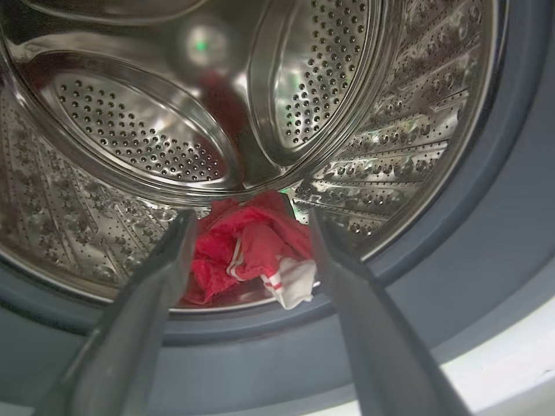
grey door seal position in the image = (525,173)
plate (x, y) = plate not visible
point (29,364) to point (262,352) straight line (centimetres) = 15
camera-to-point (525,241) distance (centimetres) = 15
